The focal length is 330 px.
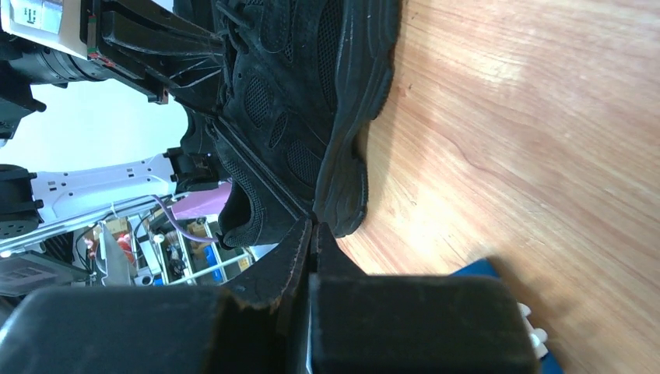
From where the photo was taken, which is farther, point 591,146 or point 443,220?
point 443,220

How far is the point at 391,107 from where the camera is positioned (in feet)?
0.68

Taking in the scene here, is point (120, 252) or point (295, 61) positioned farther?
point (120, 252)

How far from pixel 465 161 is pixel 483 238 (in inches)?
1.63

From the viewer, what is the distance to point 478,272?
0.16 m

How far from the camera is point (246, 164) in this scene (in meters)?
0.22

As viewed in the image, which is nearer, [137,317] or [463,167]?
[137,317]

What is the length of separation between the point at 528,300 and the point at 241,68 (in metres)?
0.20

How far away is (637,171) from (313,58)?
0.473 feet

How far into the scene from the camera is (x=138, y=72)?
27.8 centimetres

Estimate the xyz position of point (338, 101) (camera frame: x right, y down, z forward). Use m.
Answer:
(0.007, -0.049, 0.197)

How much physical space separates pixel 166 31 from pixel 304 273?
0.27 meters

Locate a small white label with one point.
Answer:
(31, 15)

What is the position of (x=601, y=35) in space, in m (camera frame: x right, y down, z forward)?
(0.085, -0.046, 0.102)

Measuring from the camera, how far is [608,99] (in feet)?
0.35

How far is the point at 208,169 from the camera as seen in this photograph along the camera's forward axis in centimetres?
62.8

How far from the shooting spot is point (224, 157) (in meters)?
0.22

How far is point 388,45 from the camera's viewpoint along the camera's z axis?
0.18 meters
